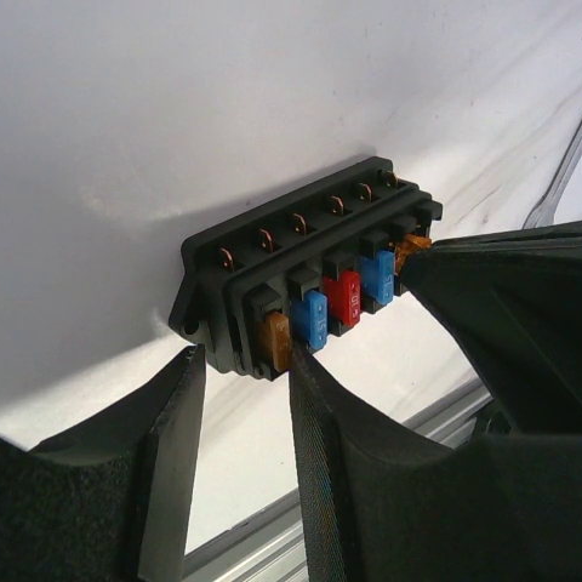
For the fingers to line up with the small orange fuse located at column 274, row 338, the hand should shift 1.5 cm to the right.
